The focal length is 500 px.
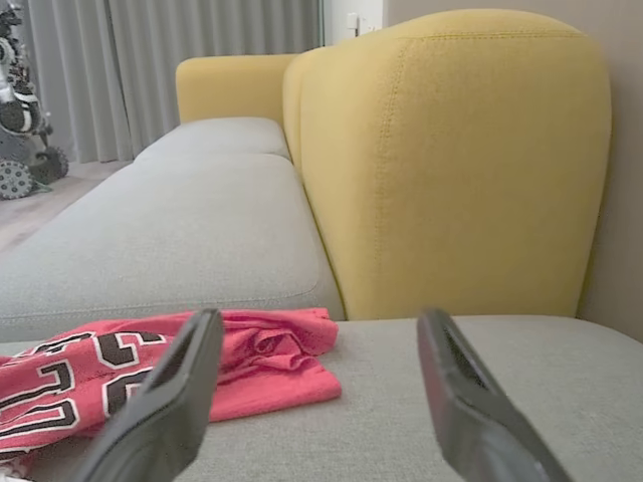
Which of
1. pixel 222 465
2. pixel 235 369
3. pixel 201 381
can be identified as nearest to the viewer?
pixel 201 381

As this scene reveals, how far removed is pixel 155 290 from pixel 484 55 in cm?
50.0

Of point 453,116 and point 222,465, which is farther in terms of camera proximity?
point 453,116

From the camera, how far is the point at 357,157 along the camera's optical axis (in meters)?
0.64

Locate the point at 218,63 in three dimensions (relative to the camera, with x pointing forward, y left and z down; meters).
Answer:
(2.821, 0.567, -0.975)

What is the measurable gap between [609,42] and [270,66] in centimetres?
234.9

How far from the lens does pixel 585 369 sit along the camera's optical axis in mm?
427

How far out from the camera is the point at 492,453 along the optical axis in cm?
7.4

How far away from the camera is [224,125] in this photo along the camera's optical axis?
8.202 feet

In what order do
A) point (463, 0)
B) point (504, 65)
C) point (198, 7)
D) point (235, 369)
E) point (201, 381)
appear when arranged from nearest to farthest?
1. point (201, 381)
2. point (235, 369)
3. point (504, 65)
4. point (463, 0)
5. point (198, 7)

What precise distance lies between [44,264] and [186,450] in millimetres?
762

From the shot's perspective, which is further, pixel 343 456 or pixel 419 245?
pixel 419 245

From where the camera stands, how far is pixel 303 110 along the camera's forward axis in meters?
1.44

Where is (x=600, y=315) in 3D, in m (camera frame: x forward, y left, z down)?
(0.643, -0.365, 0.098)

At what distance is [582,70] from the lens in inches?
22.59

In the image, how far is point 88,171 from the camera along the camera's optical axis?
3.35 meters

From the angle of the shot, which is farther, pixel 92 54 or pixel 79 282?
pixel 92 54

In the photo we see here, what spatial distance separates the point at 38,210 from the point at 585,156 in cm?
252.9

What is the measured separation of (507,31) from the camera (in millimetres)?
571

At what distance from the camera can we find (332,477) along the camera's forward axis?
11.89 inches

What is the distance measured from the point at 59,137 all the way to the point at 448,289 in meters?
3.70

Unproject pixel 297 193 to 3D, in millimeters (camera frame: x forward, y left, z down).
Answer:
(1203, 55, -113)

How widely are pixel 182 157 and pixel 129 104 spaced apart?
2.33 metres
